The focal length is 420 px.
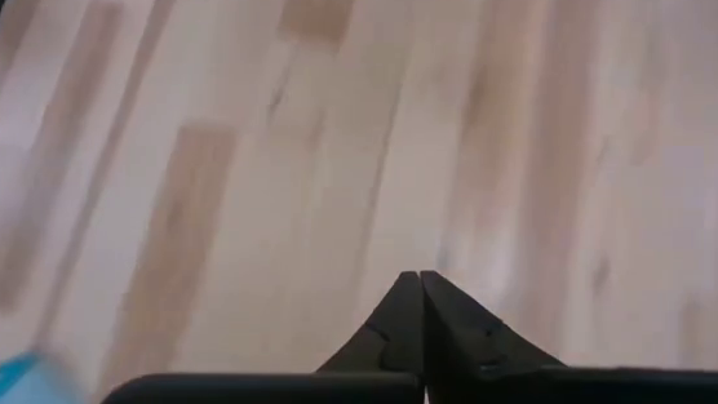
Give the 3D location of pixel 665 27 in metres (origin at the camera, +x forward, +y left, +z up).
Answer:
(0.286, -0.215, 0.122)

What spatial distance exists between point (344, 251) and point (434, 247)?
0.055 meters

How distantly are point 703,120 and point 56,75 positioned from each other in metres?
0.427

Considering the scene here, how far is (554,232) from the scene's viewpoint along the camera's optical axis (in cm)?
25.4

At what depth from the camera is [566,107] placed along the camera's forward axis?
273 mm

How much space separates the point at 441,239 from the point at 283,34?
0.561 feet

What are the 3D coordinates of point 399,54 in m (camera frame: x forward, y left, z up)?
(0.281, -0.027, 0.098)

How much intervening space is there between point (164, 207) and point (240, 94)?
85mm

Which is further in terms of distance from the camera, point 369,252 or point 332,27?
point 332,27

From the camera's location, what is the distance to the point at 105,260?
251 millimetres

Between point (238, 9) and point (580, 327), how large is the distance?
299 mm

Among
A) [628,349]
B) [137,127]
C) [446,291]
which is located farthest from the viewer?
[137,127]

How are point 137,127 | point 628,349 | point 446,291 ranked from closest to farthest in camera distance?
point 446,291 < point 628,349 < point 137,127

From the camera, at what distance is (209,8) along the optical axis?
0.289 meters

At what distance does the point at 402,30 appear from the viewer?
28.5cm

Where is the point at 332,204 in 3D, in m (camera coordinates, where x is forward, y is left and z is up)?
(0.258, 0.016, -0.002)

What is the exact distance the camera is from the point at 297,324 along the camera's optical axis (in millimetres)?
242

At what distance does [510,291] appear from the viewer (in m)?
0.246

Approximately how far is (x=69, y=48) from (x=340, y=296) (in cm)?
24.1

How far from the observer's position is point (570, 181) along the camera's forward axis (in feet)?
0.858

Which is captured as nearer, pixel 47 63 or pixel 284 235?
pixel 284 235

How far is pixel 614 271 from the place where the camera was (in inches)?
9.79
